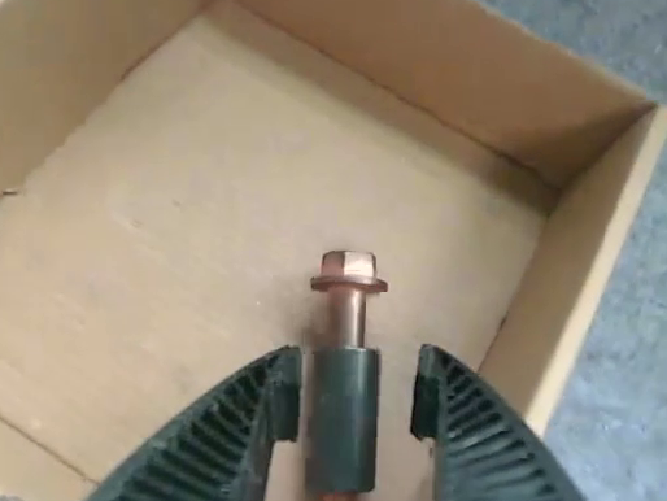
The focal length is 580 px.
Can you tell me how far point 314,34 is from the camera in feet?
0.663

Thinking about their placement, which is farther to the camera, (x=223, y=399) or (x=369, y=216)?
(x=369, y=216)

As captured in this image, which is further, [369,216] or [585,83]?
[369,216]

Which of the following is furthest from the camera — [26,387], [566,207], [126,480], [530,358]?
[566,207]

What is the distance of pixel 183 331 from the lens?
16.7 cm

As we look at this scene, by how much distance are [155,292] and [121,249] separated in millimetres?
17

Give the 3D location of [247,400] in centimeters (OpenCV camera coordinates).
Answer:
(-1.6, 2.7, 10.7)

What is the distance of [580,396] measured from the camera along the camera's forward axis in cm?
17.3

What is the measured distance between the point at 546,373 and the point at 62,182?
5.71 inches

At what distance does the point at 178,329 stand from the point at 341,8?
112 millimetres

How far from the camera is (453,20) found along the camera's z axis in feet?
0.544

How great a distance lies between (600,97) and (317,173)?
86mm

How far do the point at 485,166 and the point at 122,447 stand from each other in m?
0.139

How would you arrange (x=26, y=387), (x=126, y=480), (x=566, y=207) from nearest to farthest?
1. (x=126, y=480)
2. (x=26, y=387)
3. (x=566, y=207)

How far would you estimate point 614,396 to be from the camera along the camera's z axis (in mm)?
174

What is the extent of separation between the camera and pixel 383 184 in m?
0.190

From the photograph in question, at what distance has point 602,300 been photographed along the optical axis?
0.185 meters

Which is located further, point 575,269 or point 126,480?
point 575,269

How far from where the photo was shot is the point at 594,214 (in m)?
0.151

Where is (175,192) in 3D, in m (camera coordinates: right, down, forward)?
(-0.048, -0.018, 0.181)

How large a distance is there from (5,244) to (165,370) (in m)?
0.059

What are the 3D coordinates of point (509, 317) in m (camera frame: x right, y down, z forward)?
(0.053, 0.020, 0.175)

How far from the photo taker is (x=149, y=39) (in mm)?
187
